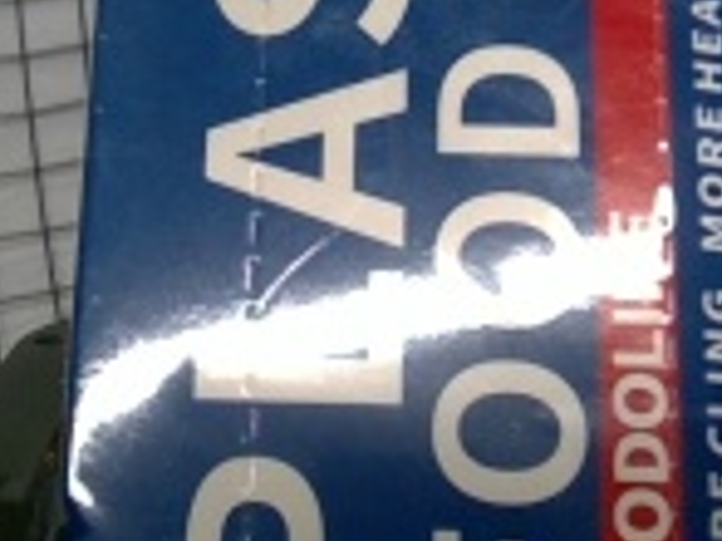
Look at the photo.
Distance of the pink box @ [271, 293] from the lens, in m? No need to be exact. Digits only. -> not in this picture
How far does the spot at pixel [429, 179] sit from the spot at pixel [365, 484], in m? No need to be exact. Digits only. -> 0.02
Does this frame include the box? -> yes
